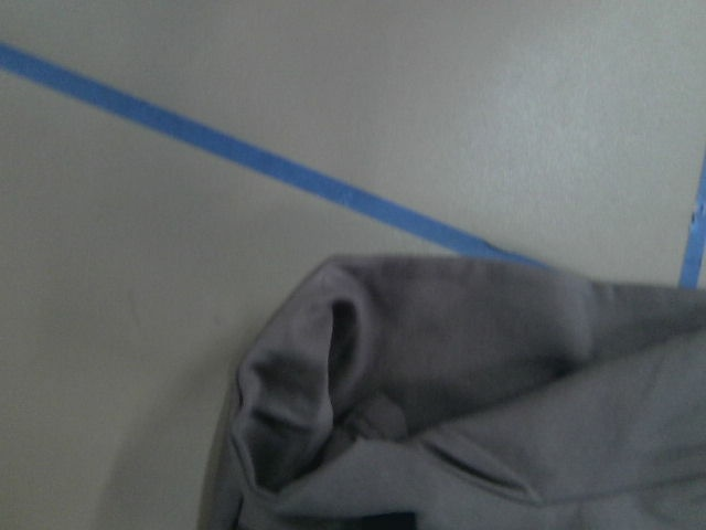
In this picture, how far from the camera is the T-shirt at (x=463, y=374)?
21.8 cm
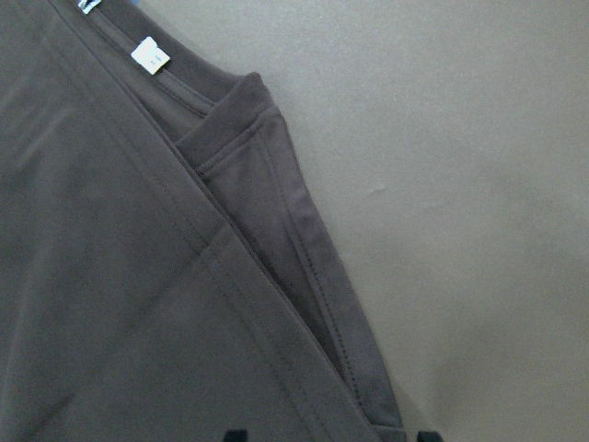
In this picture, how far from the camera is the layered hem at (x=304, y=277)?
17.6 cm
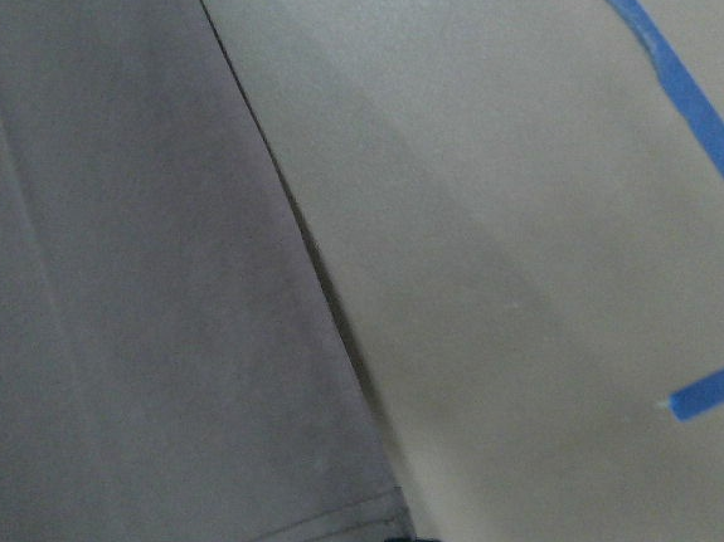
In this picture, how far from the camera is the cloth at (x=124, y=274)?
25.1 cm
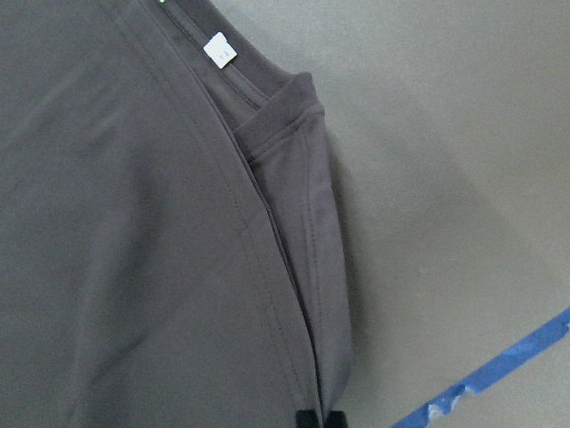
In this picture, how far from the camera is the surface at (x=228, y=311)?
21.3 cm
